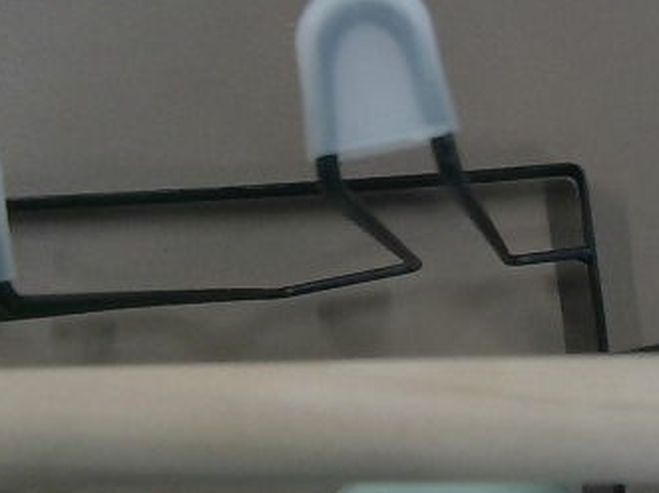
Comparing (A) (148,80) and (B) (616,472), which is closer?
(B) (616,472)

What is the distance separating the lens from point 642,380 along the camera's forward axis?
0.321 feet

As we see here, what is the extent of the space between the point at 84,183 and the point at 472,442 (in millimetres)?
230

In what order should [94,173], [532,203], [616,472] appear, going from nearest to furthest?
[616,472] < [532,203] < [94,173]

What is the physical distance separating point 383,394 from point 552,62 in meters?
0.209

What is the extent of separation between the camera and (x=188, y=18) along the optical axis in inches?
12.06

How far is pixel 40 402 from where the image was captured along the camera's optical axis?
106mm

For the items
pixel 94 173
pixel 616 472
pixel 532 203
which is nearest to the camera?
pixel 616 472

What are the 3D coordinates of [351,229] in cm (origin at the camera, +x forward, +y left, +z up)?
(28.9, -0.7, 0.5)

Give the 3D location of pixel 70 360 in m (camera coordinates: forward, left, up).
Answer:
(0.294, 0.081, -0.036)

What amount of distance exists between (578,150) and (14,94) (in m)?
0.185

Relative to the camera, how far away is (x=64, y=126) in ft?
1.011

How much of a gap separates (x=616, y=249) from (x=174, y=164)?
5.56 inches

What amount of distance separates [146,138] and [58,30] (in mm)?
49

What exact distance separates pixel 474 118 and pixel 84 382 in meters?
0.202

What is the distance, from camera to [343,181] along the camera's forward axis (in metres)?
0.284

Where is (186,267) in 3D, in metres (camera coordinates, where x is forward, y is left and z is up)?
(0.293, 0.045, -0.007)

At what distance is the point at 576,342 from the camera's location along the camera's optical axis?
10.69 inches

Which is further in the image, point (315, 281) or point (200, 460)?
point (315, 281)

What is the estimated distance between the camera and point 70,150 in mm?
307

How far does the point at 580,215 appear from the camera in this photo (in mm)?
278

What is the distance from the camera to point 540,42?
287 mm
